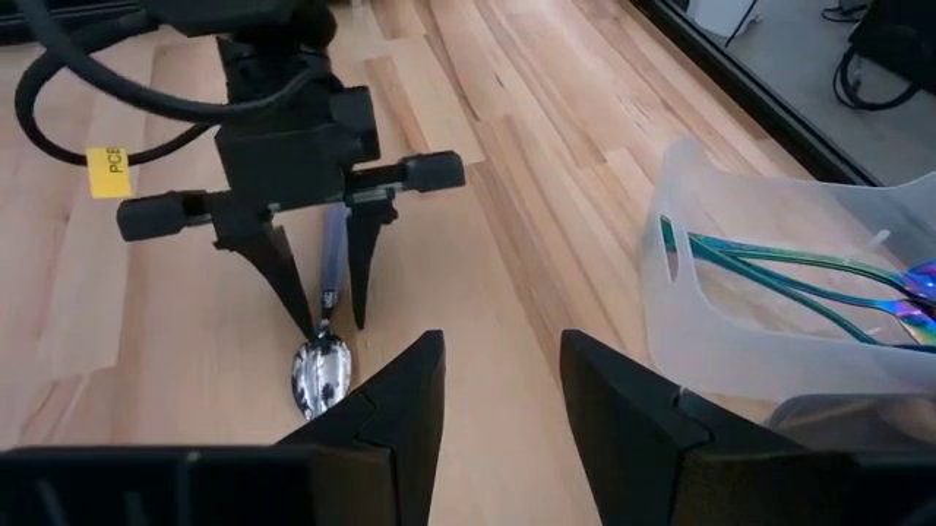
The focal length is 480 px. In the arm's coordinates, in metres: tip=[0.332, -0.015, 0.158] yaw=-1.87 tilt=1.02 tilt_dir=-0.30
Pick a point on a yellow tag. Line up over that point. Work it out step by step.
Yellow tag: at (108, 190)
Going straight down, the gripper lands at: (484, 503)
Offset right in the picture ≈ -0.196 m
Offset up in the picture ≈ 0.131 m
Picture right, in the arm's axes = (cos(yaw), sin(yaw)) = (cos(-1.87), sin(-1.87)) = (-0.295, -0.956)
Picture up, in the arm's axes = (-sin(yaw), cos(yaw)) = (0.956, -0.295)
Move = offset right × picture right + offset up × picture up = -0.196 × (-0.295, -0.956) + 0.131 × (0.956, -0.295) = (0.183, 0.149) m
Target = tip + move = (0.332, -0.015) + (0.183, 0.149) = (0.515, 0.134) m
Length of the move = √(0.183² + 0.149²) = 0.236 m
Lined up already (within 0.02 m)? 0.236 ≥ 0.02, so no
